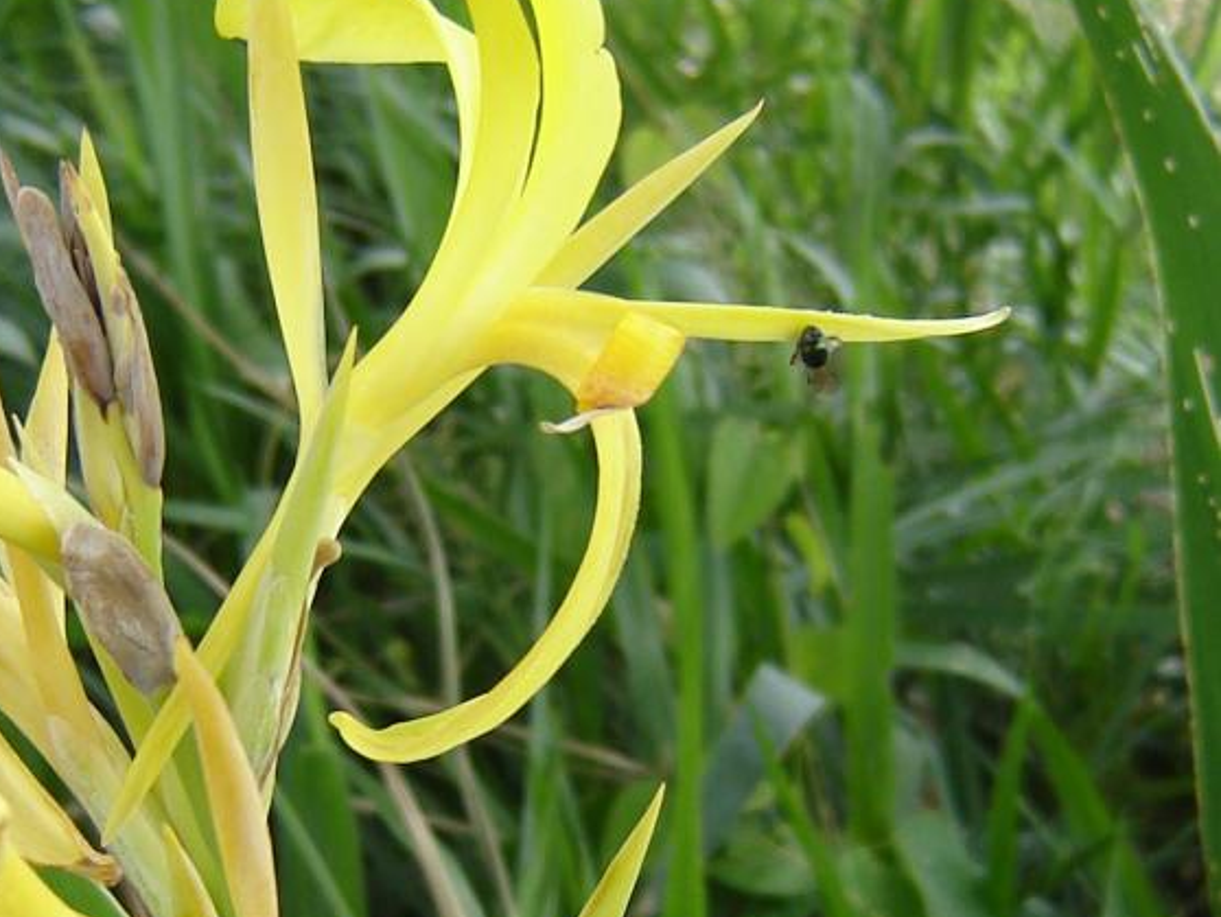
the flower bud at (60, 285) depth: 34.6 cm
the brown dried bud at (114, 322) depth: 34.8 cm
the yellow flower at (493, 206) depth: 36.0 cm
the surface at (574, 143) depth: 36.2 cm
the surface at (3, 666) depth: 34.1 cm
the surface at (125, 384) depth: 34.5 cm
